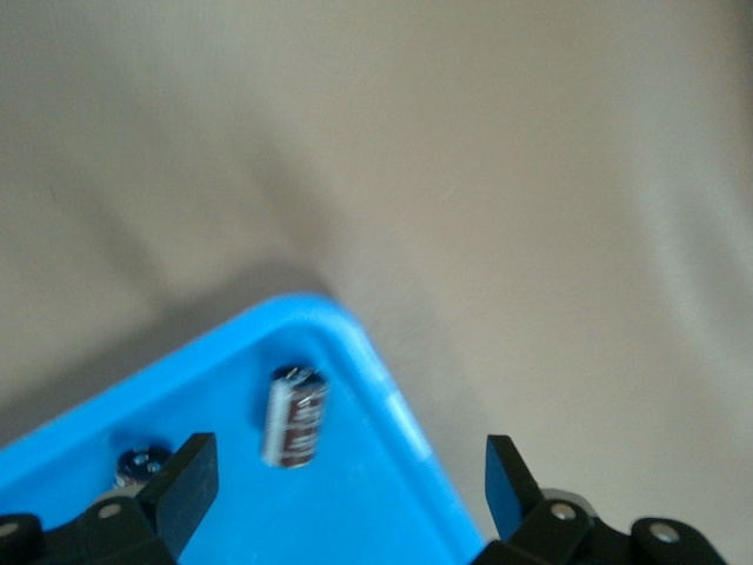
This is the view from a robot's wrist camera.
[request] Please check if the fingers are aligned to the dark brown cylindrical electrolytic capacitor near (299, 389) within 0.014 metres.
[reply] no
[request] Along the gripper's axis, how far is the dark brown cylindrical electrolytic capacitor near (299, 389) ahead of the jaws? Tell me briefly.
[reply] Roughly 0.066 metres ahead of the tips.
